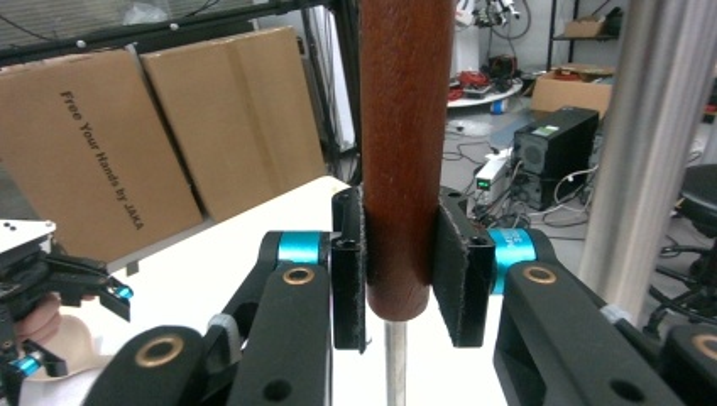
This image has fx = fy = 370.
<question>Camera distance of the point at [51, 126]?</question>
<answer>around 1.58m</answer>
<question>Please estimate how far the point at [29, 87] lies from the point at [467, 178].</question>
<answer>around 2.09m</answer>
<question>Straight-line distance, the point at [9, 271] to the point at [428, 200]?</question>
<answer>around 0.42m</answer>
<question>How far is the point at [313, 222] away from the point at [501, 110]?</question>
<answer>around 2.61m</answer>
